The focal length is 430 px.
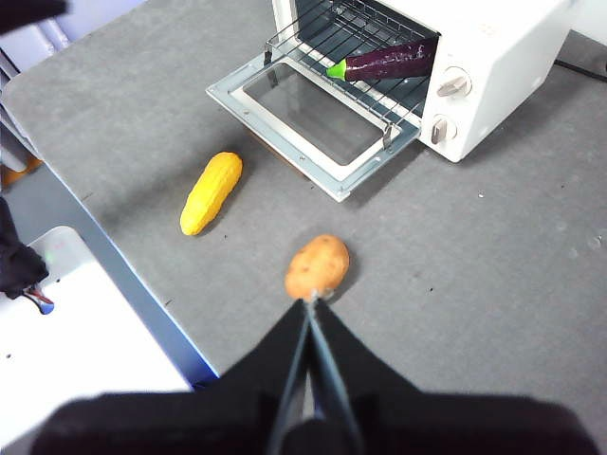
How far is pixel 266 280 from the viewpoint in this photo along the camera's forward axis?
55.0 centimetres

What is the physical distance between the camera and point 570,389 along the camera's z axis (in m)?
0.46

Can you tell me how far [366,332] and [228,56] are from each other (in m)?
0.53

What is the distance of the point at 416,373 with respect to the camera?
0.48 meters

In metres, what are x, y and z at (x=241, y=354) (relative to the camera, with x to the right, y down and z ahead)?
(-0.083, 0.152, 0.508)

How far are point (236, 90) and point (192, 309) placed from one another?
335 mm

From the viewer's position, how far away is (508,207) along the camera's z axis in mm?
572

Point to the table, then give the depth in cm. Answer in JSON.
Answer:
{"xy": [494, 245], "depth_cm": 54.7}

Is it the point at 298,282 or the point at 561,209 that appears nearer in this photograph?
the point at 298,282

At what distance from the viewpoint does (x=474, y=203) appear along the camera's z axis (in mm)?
578

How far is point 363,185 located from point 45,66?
61.9cm

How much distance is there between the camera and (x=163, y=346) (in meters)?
0.53

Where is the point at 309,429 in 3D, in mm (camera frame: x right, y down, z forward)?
(0, 40, 83)

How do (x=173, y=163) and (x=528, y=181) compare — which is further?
(x=173, y=163)

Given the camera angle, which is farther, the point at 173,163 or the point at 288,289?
the point at 173,163

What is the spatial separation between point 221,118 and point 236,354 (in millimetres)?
373

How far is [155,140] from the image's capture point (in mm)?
672

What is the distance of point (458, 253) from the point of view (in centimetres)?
54.6
